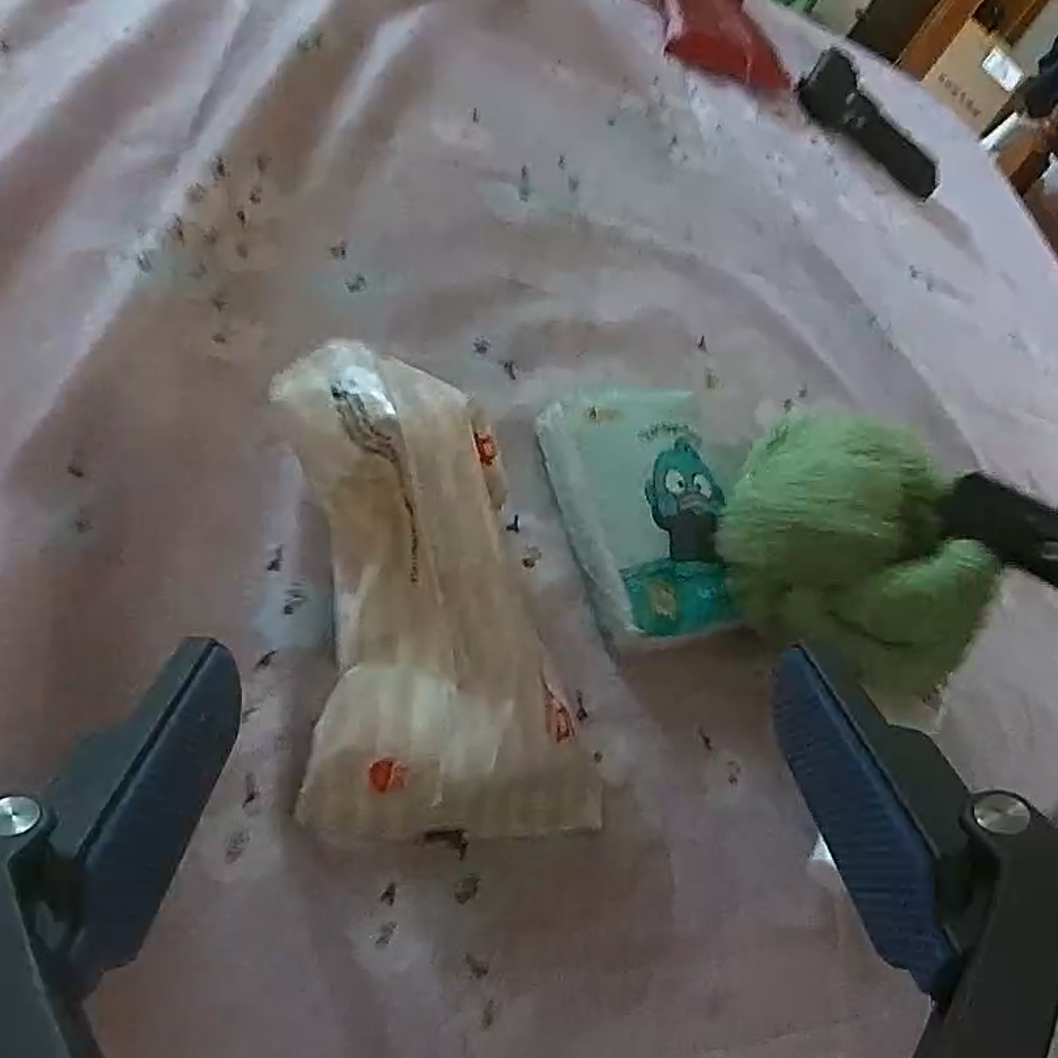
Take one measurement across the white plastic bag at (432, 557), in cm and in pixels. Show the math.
Physical size ≈ 10.7 cm
Endpoints: (422, 373), (449, 828)
Apparent size = √((449 − 422)² + (828 − 373)²) = 456 px
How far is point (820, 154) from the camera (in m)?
0.45
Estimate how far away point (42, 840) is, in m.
0.07
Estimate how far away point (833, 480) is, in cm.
21.0
